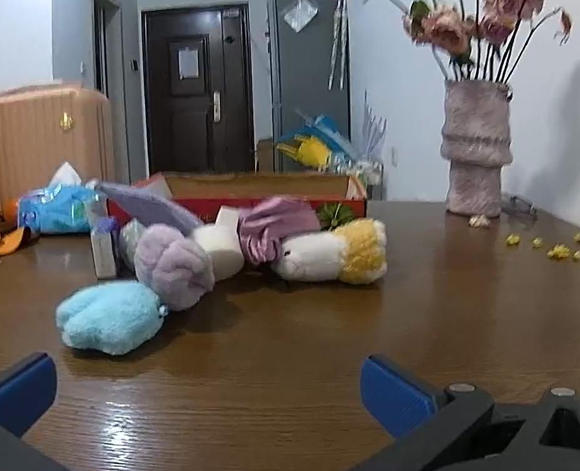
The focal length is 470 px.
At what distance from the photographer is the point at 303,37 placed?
3.120 metres

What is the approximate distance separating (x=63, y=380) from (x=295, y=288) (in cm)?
24.5

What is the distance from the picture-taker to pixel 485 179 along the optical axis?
777mm

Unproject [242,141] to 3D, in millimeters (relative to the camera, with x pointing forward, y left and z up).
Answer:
(4993, 503, 1018)

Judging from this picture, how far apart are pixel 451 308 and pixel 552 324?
101mm

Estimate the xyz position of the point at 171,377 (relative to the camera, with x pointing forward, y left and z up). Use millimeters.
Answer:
(301, 79, -97)

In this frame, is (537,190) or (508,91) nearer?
(508,91)

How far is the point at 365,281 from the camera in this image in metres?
0.466

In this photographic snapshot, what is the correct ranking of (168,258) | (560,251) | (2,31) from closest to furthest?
(168,258), (560,251), (2,31)

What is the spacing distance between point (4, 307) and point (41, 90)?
0.532 meters

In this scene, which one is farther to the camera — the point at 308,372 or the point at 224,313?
the point at 224,313

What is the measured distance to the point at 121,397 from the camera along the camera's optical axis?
0.894ft

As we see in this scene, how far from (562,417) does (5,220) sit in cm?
89.2

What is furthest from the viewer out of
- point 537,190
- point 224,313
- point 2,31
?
point 2,31

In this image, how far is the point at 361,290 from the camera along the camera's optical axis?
45.9cm

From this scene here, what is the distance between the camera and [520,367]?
1.018 feet

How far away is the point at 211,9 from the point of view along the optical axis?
15.136 feet

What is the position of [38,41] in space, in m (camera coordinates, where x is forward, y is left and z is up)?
(2.572, 1.610, 1.316)

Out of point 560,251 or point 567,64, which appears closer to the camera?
point 560,251

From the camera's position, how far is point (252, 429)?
0.819 ft

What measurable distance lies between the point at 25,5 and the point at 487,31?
302.3 cm

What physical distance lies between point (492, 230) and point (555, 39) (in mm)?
437

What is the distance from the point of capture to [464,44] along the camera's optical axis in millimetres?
613
